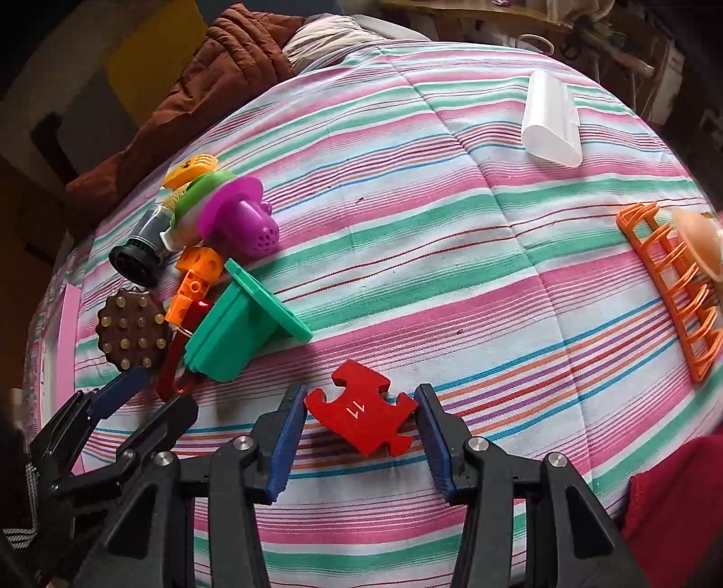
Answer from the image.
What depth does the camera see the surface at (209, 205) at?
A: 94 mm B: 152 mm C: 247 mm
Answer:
B
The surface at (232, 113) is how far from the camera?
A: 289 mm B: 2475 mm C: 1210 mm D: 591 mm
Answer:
A
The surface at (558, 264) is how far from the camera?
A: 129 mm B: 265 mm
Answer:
A
